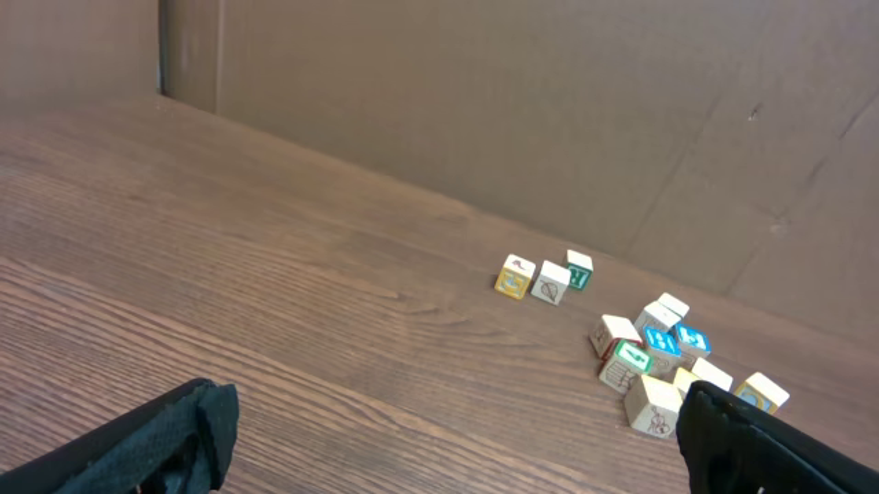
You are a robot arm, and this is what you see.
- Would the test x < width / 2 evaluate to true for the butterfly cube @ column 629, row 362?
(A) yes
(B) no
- (B)
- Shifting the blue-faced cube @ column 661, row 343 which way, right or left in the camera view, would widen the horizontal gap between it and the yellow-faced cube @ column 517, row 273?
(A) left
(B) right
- (B)
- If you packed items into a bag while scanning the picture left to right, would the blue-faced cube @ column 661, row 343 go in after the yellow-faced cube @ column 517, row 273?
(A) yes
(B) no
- (A)
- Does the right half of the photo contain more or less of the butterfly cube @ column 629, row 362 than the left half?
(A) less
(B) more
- (B)
